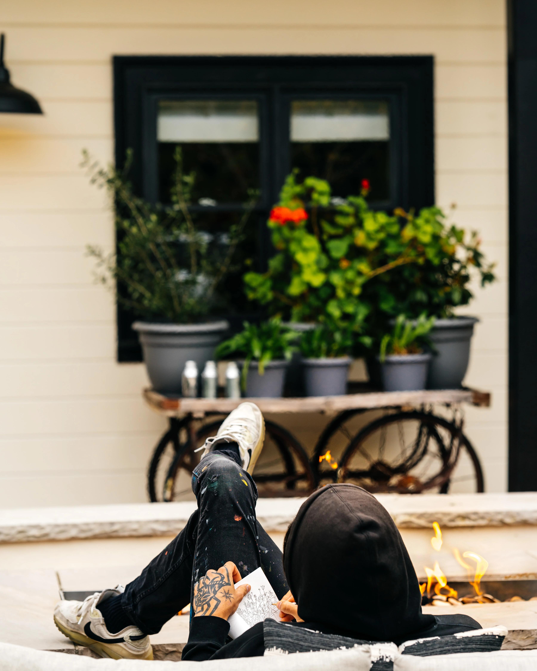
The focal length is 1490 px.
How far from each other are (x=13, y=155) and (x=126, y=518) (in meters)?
2.63

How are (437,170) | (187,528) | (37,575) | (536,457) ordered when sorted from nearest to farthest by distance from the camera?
(187,528)
(37,575)
(536,457)
(437,170)

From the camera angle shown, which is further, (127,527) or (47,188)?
(47,188)

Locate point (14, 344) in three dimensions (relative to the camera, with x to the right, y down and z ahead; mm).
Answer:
(-1170, 42, 6867)

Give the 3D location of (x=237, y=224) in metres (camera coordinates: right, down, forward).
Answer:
(-0.15, -0.52, 7.02)

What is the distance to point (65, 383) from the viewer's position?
22.8 feet

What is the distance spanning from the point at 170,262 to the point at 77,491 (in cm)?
119

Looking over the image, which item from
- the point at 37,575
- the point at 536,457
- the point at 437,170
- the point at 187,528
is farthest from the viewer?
the point at 437,170

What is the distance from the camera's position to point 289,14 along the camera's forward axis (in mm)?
6891

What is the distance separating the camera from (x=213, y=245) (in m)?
7.00

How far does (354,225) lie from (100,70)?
1402mm

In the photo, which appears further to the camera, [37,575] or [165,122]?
[165,122]

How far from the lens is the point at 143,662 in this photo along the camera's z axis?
2.12 metres

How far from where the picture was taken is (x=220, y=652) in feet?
7.77

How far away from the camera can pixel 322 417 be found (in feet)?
23.5

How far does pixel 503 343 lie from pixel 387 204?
2.93 ft

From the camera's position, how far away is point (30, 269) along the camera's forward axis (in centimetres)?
684

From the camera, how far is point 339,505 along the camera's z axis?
90.0 inches

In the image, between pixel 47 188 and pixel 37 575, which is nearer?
pixel 37 575

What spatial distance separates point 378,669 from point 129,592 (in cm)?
155

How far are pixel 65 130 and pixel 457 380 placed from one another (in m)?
2.11

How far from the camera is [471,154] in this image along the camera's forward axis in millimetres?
7145

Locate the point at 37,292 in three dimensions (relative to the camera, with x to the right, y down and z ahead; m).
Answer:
(-1.07, -0.20, 6.86)
